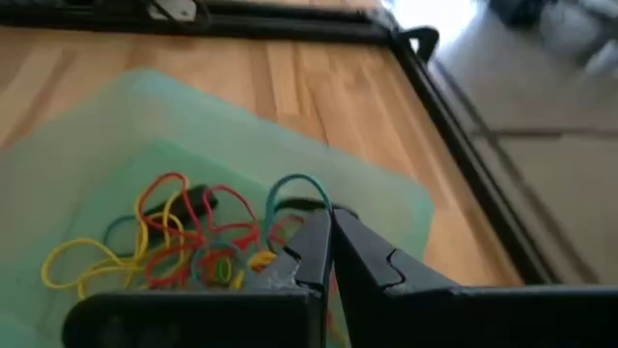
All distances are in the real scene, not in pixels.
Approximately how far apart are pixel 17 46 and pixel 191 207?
31.4 cm

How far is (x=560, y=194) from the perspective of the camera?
153.5 centimetres

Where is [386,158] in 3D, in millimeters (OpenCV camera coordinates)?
(82, -15, 324)

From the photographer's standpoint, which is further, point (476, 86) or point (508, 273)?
point (476, 86)

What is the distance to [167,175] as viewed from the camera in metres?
0.254

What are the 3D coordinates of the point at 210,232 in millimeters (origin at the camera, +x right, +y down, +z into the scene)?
(-74, 45, 238)

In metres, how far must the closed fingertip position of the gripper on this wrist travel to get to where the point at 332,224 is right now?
0.017

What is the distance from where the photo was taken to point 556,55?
8.333 ft

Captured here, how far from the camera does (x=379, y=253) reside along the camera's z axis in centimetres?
7.3

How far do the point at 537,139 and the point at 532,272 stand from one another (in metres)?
1.936

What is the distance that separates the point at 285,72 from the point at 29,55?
0.926 feet

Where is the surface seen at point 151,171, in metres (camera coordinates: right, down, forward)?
(-0.134, -0.001, 0.269)

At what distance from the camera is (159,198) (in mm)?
253

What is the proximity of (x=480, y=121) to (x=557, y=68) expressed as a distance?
47.43 inches

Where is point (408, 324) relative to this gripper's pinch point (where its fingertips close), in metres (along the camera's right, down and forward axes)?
(0.006, 0.006, -0.060)

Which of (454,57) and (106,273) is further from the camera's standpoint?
(454,57)

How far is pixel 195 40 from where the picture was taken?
16.06 inches

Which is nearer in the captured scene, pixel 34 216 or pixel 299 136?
pixel 34 216

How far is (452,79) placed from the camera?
207.8 cm

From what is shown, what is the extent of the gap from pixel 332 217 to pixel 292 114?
0.853 feet

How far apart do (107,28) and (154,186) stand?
26.1cm

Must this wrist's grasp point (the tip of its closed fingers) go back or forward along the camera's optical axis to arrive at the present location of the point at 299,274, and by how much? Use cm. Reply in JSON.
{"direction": "back", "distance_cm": 4.6}

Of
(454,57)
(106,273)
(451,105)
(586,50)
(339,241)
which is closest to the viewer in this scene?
(339,241)

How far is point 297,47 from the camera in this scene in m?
0.433

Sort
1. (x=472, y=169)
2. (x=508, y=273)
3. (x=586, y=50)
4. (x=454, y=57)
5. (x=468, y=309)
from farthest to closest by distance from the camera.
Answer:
1. (x=586, y=50)
2. (x=454, y=57)
3. (x=472, y=169)
4. (x=508, y=273)
5. (x=468, y=309)

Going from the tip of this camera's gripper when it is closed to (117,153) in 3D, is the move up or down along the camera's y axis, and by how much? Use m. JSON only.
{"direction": "up", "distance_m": 0.035}

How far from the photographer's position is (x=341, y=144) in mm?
326
